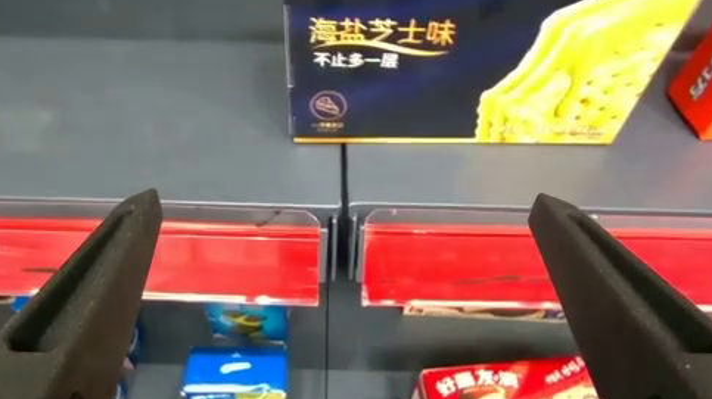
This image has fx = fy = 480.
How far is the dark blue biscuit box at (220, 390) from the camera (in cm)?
44.3
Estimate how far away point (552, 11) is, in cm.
18.7
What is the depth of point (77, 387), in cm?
7.4
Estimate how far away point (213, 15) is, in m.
0.345
